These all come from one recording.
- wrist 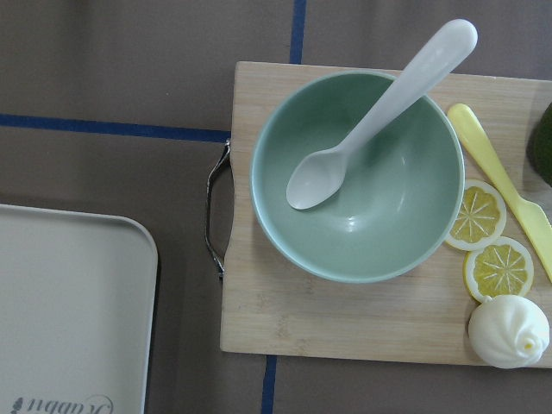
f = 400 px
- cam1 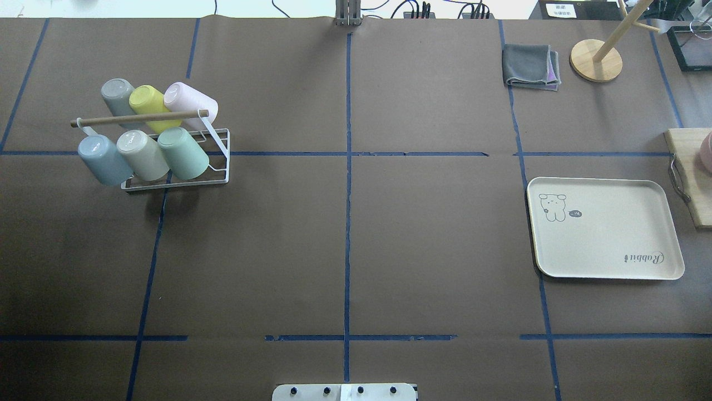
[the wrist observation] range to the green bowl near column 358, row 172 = 304 millimeters
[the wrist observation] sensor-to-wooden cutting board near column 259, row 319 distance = 331 millimeters
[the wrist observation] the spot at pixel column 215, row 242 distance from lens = 341 millimeters
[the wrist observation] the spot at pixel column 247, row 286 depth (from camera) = 329 millimeters
